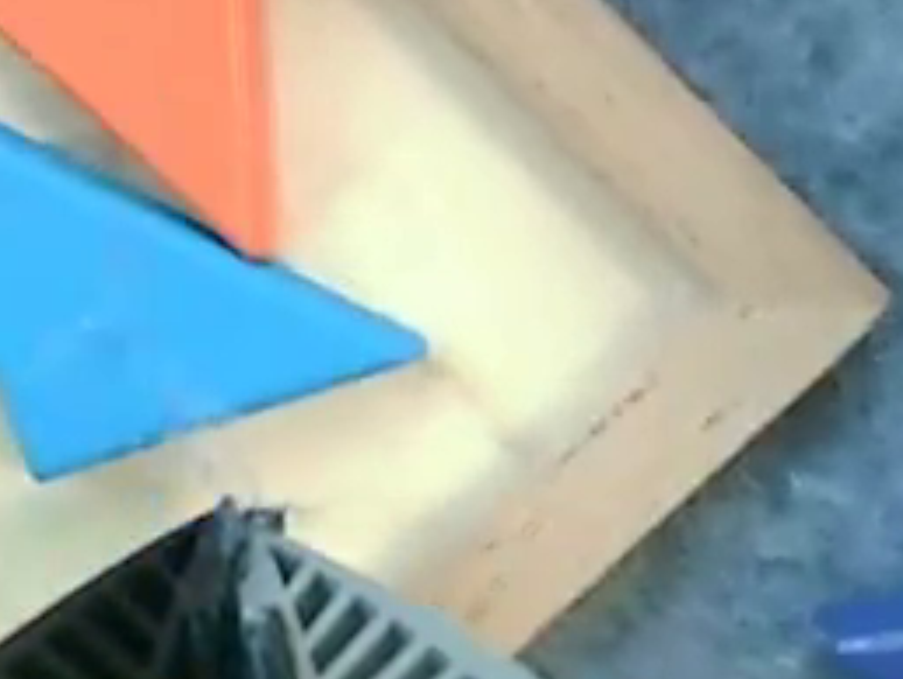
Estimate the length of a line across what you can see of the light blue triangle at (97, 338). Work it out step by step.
Actual size ≈ 2.4 cm
Opposite edges: (30, 470), (166, 206)
Apparent size = √((166 - 30)² + (470 - 206)²) = 297 px
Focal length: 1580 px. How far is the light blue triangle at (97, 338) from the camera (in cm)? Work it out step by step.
Distance from the camera = focal length × actual size / apparent size = 1580 × 2.4 / 297 = 12.8 cm
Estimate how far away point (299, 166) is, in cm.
12.9
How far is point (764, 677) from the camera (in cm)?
13.3
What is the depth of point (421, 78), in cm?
12.6
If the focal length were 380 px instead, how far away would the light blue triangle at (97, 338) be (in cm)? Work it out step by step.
Distance from the camera = focal length × actual size / apparent size = 380 × 2.4 / 297 = 3.1 cm
